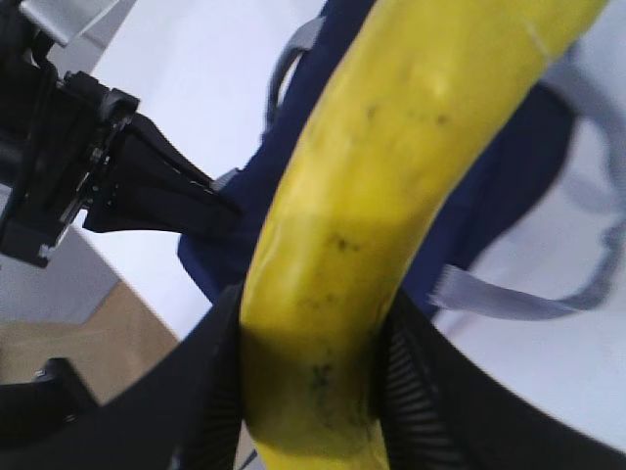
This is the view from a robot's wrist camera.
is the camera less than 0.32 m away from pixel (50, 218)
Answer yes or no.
yes
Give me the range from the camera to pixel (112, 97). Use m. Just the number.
0.222
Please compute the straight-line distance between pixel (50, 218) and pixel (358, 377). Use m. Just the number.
0.178
